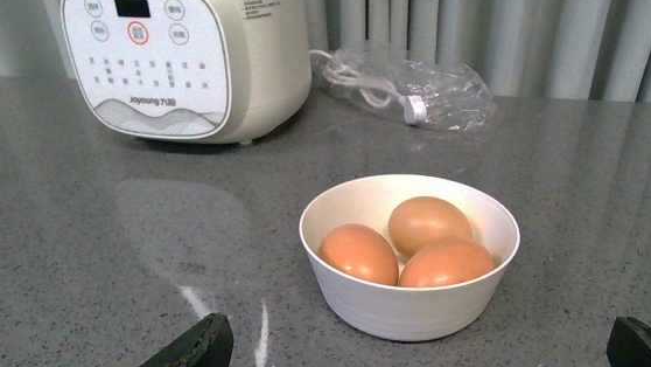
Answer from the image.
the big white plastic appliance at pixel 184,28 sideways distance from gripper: 162 millimeters to the left.
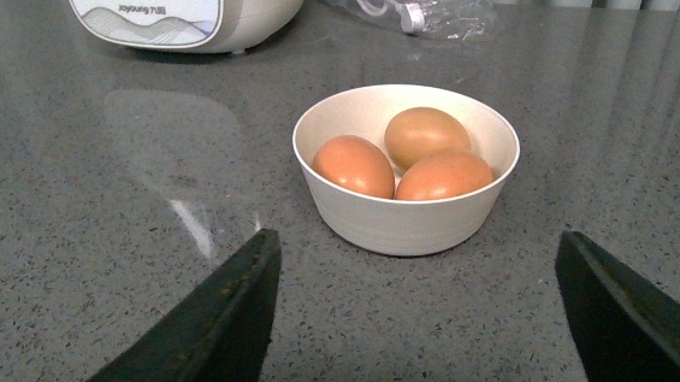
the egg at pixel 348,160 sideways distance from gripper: 20 millimeters to the left.
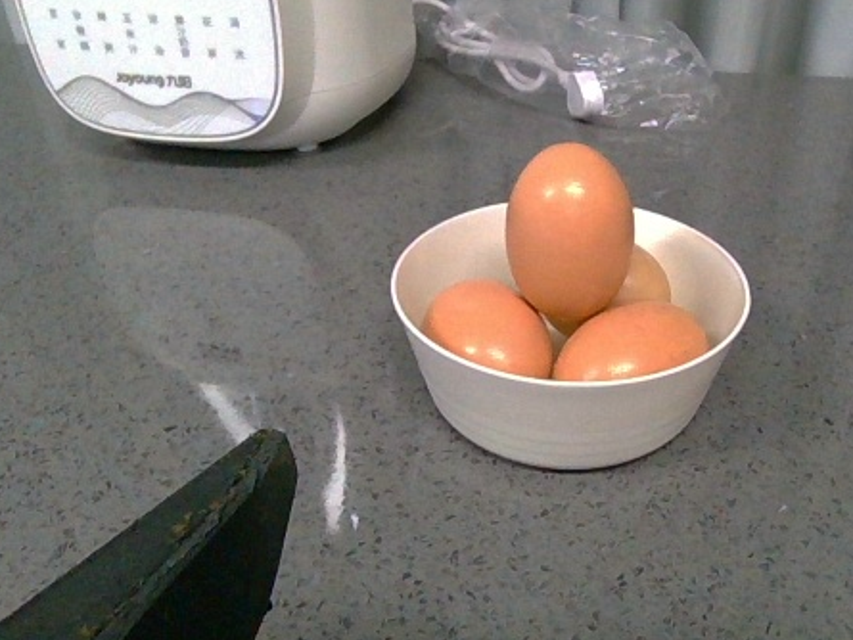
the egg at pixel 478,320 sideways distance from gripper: 24 millimeters to the left.
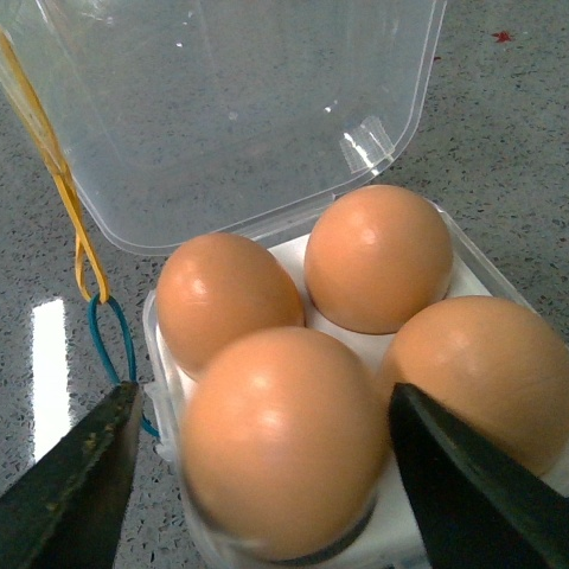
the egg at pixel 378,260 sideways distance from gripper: 32 millimeters to the right.
